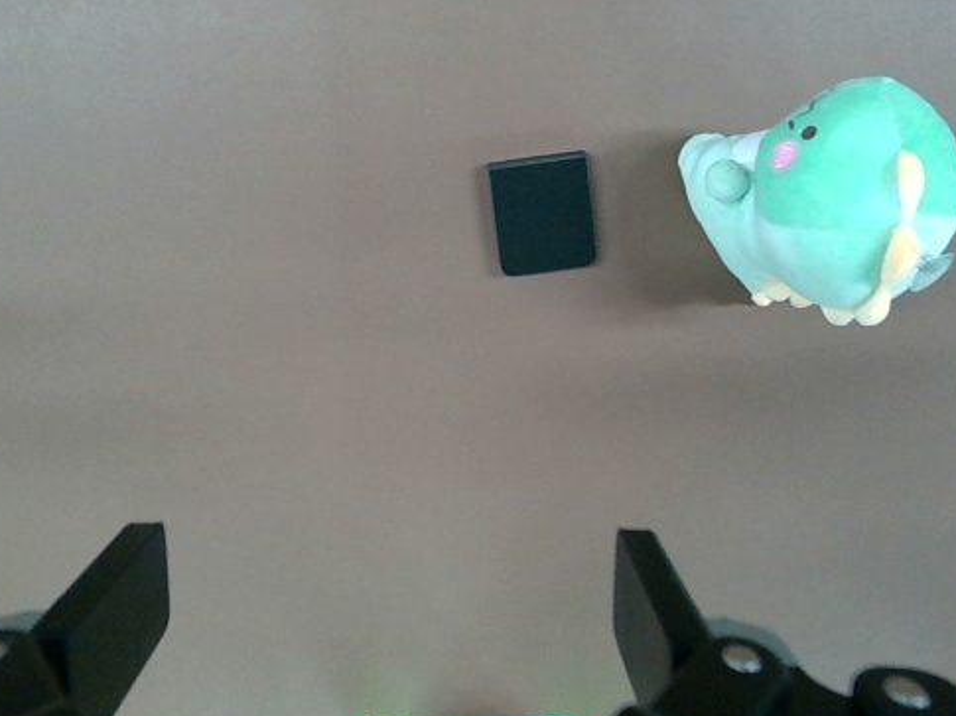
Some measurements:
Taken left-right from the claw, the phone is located 8.4 centimeters to the right.
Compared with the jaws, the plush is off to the right.
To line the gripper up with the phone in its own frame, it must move 5.5 centimeters up.
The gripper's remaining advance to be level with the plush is 23.8 centimeters.
